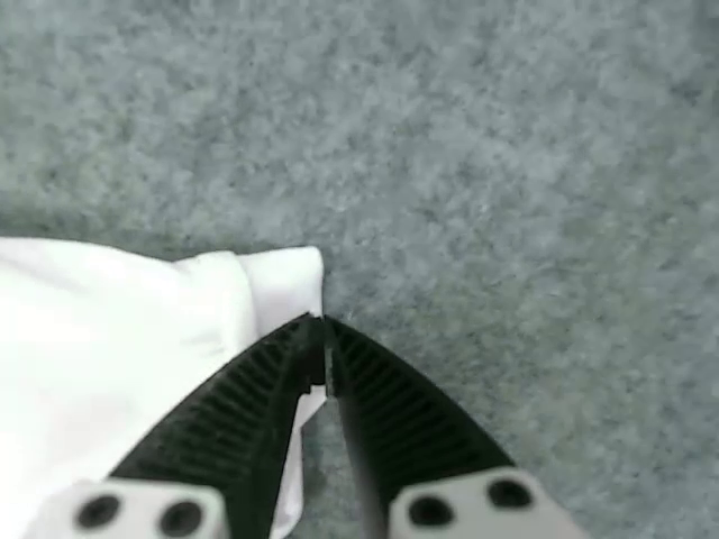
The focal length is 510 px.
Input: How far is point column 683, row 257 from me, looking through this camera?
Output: 12.4 centimetres
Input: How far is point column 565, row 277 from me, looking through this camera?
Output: 12.3 centimetres
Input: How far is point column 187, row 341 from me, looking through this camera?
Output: 11.6 centimetres
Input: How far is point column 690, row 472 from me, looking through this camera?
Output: 14.5 centimetres
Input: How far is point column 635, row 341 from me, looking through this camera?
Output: 13.0 centimetres
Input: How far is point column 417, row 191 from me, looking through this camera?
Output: 11.3 centimetres
